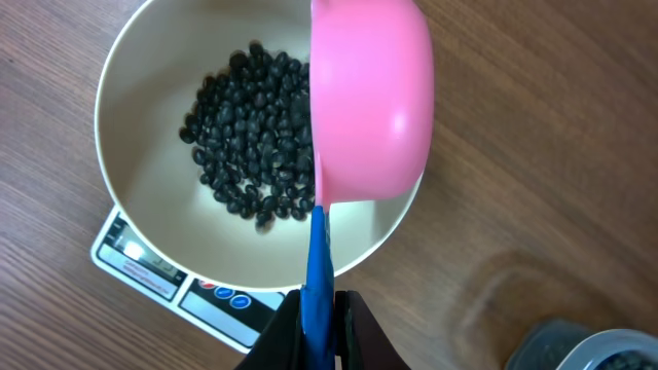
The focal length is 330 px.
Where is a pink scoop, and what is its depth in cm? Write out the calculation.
Pixel: (371, 42)
Edges: (311, 105), (433, 105)
Size in the image = 433 - 311 = 122 px
Actual size ~ 4.1 cm
Distance from the camera = focal length * actual size / size in the image = 330 * 4.1 / 122 = 11.1 cm
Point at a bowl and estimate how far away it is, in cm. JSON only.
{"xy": [179, 39], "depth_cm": 18.8}
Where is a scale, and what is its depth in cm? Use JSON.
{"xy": [229, 312], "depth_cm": 25.7}
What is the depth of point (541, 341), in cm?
26.6
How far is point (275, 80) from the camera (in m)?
0.22
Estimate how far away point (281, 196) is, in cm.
23.0
